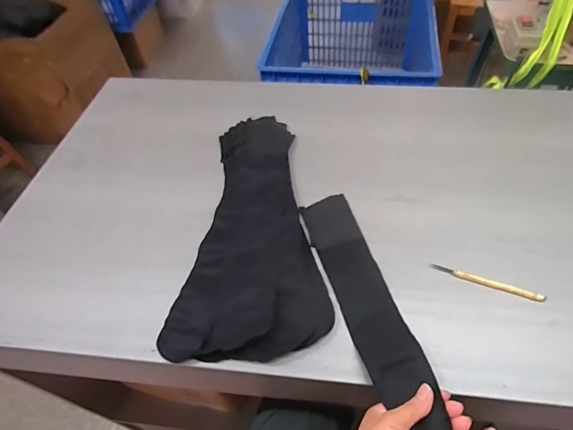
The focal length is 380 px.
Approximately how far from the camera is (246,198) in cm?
58.0

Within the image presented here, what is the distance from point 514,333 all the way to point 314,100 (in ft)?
1.735

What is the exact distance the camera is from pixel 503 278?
493mm

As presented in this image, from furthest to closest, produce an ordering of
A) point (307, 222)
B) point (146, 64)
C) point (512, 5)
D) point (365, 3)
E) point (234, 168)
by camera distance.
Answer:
point (146, 64), point (365, 3), point (512, 5), point (234, 168), point (307, 222)

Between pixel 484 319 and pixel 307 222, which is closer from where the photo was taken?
pixel 484 319

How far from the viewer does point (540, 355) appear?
0.430 meters

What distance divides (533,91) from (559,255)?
0.439m

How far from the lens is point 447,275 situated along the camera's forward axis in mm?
500

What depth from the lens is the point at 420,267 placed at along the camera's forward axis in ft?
1.682

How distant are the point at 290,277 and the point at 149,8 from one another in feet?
6.957

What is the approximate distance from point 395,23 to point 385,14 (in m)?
0.063

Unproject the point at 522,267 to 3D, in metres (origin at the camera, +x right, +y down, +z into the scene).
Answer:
(0.331, 0.073, 0.508)

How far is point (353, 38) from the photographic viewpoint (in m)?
1.923

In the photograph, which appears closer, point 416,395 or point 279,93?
point 416,395

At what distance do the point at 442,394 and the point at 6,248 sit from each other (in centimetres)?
63.9

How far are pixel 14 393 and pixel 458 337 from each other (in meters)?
1.299

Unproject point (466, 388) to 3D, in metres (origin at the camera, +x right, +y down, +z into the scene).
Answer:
(0.206, 0.197, 0.415)

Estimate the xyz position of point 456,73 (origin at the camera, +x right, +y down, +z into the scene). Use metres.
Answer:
(0.950, -0.784, 2.073)

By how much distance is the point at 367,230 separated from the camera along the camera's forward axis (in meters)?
0.563

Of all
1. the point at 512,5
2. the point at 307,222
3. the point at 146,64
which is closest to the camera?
the point at 307,222

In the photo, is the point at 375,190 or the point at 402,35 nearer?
the point at 375,190

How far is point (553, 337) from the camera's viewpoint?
1.457ft

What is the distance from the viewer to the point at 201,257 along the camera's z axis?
0.550 meters
